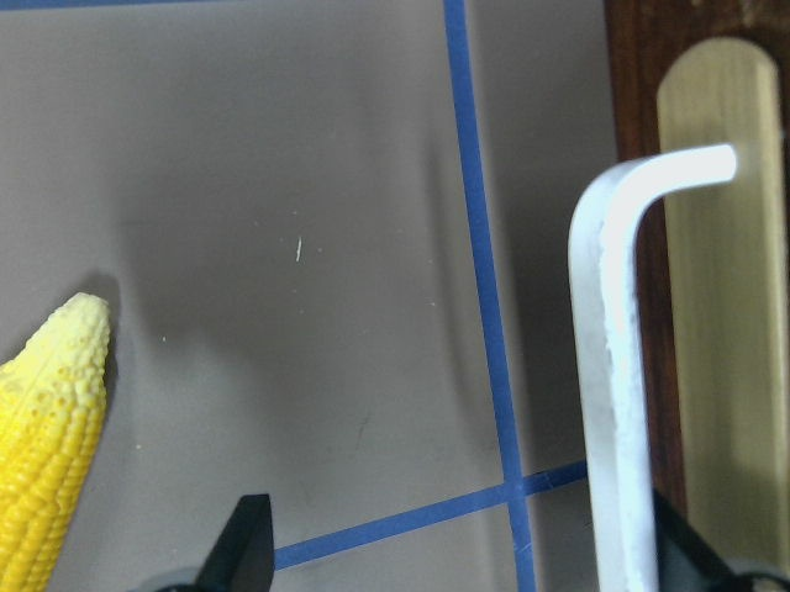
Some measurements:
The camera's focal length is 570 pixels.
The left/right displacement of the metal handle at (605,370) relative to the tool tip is 3 cm right.
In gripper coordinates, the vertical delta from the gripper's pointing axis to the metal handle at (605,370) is 5 cm up.
